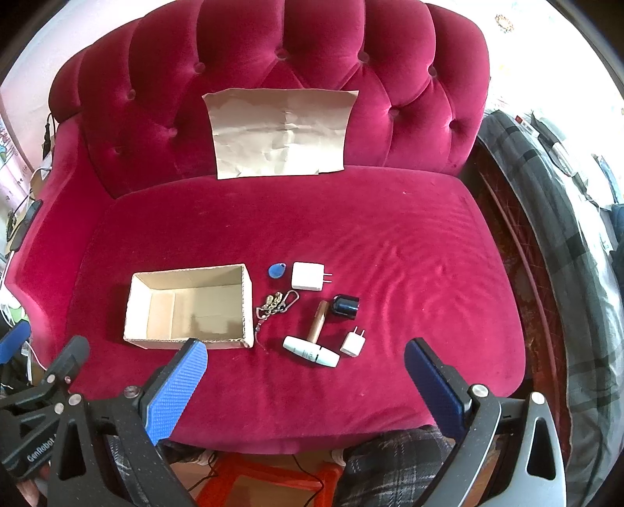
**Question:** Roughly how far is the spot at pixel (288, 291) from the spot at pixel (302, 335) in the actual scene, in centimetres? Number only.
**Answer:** 8.0

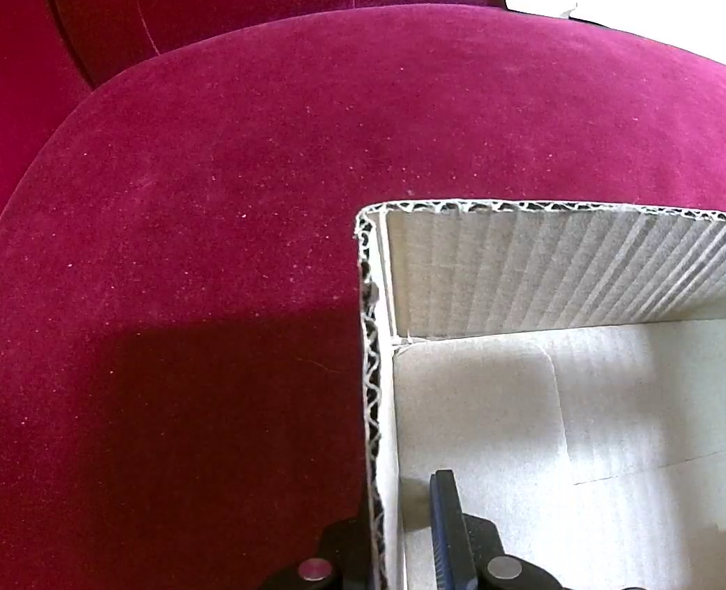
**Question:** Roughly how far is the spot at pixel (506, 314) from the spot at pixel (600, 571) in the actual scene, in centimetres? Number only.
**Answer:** 9.1

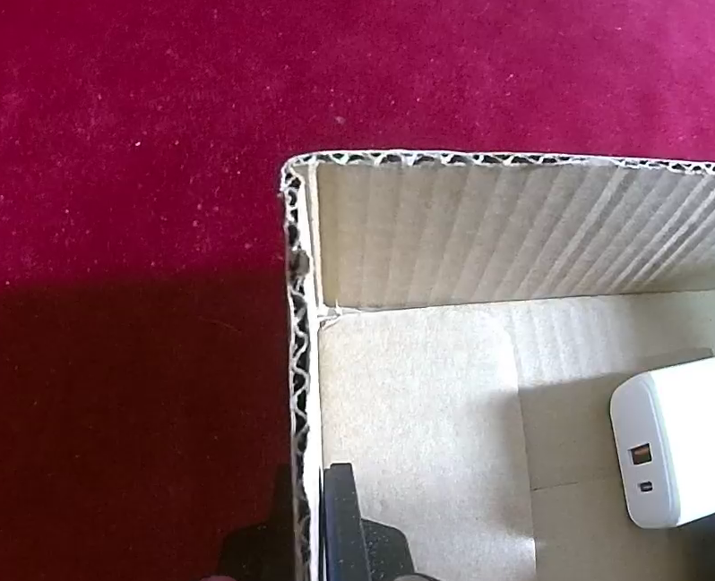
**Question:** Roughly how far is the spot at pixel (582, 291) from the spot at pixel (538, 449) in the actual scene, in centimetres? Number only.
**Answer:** 4.9

